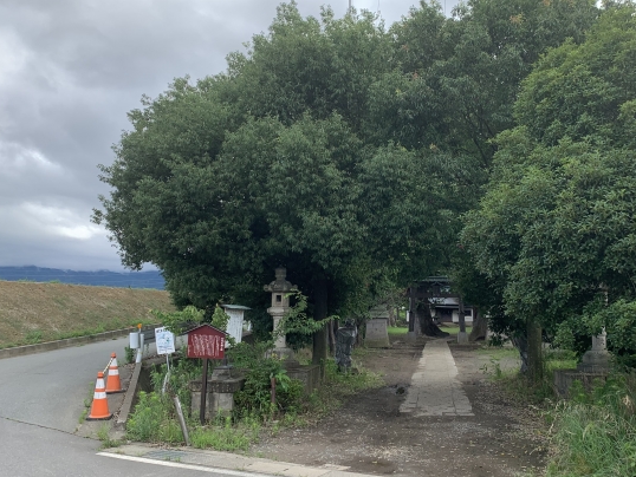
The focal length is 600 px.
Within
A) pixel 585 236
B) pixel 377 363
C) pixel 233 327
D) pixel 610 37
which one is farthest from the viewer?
pixel 377 363

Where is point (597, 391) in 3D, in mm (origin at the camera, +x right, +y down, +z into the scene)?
(3842, 2103, 8072)

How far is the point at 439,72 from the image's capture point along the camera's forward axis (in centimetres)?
1186

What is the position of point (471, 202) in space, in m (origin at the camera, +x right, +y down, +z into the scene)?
(2.91, -0.69, 11.41)

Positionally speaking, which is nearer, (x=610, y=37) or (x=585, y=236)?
(x=585, y=236)

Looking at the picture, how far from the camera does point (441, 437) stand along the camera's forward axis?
886 cm

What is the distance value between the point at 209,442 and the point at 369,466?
2.15 meters

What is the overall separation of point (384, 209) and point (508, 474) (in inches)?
202

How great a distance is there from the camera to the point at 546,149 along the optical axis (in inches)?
317

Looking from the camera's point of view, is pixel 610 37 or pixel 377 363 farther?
pixel 377 363

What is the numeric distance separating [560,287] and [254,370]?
509cm

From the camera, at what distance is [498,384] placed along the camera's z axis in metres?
14.8

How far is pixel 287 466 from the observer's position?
7.01 m

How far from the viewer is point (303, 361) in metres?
14.8

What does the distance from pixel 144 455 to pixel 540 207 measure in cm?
569

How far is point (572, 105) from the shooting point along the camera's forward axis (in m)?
8.27

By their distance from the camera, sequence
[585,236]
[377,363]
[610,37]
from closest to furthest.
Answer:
[585,236], [610,37], [377,363]

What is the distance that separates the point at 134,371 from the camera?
1278 cm

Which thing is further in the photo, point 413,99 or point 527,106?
point 413,99

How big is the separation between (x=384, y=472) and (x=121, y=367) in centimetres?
970

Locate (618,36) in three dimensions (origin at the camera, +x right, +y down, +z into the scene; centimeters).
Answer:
(411, -277, 817)

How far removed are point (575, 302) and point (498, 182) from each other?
2772mm

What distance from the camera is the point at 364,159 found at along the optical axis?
35.8 ft
